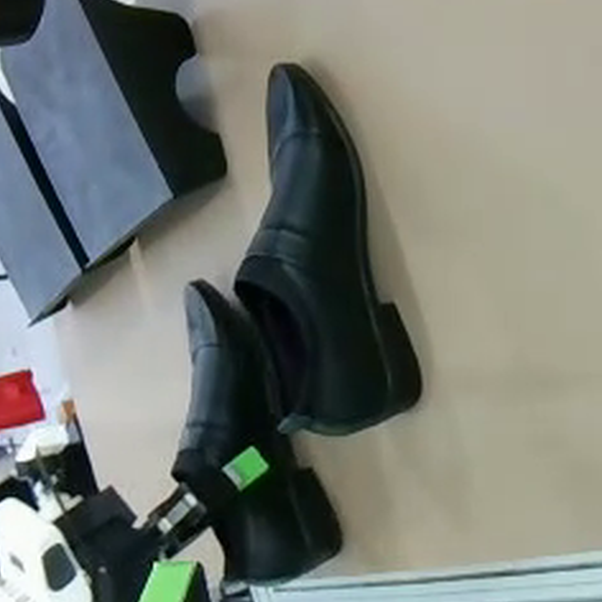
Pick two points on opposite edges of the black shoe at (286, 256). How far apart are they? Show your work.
True size ≈ 9.3 cm
Edges: (237, 271), (365, 234)
Apparent size = √((365 - 237)² + (271 - 234)²) = 133 px
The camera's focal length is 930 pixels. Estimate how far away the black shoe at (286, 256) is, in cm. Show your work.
Depth = focal length × true size / apparent size = 930 × 9.3 / 133 = 65.0 cm
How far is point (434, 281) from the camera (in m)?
0.619
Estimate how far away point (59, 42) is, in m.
0.778
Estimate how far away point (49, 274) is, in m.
0.984
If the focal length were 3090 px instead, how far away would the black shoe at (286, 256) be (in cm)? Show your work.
Depth = focal length × true size / apparent size = 3090 × 9.3 / 133 = 216.1 cm
